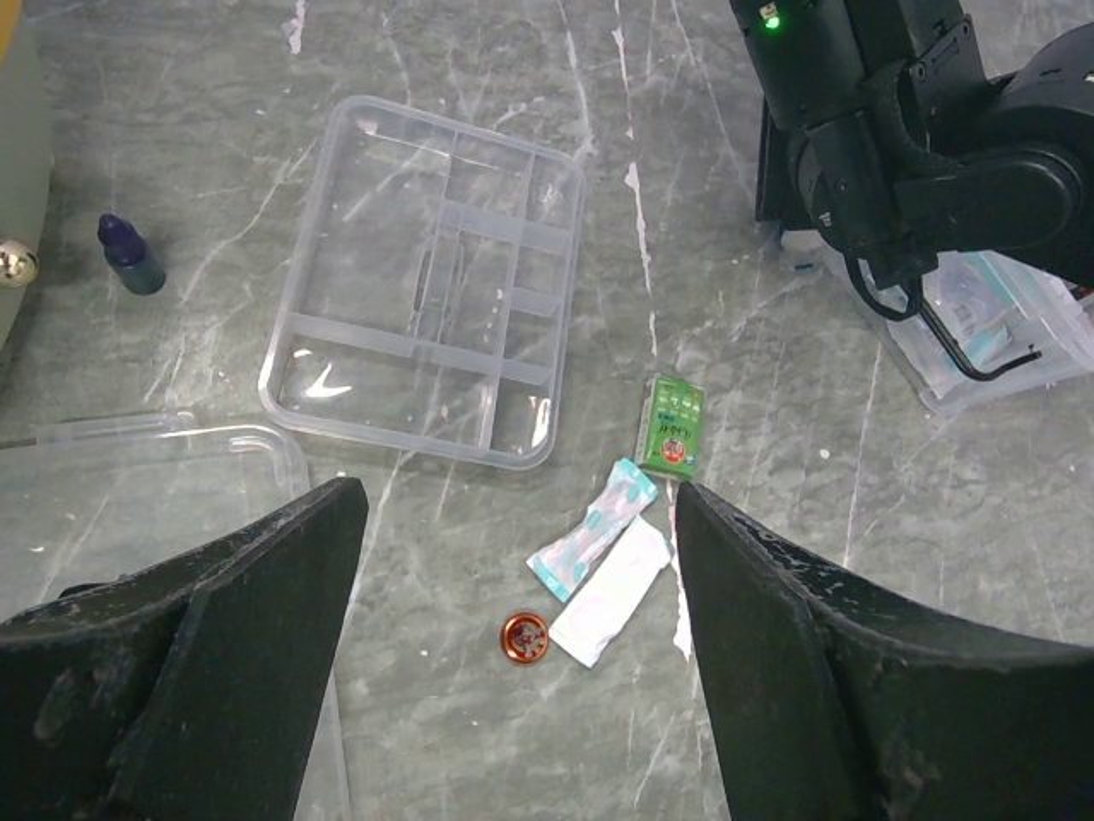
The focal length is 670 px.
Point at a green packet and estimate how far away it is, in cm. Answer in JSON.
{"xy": [677, 425], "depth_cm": 39.7}
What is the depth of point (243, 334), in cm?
36.5
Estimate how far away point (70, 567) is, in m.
0.313
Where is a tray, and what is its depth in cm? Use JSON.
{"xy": [428, 325], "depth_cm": 39.4}
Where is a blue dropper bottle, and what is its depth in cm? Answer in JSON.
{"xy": [129, 253], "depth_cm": 32.1}
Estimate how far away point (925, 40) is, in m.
0.245
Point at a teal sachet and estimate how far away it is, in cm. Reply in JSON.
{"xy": [594, 527], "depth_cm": 38.0}
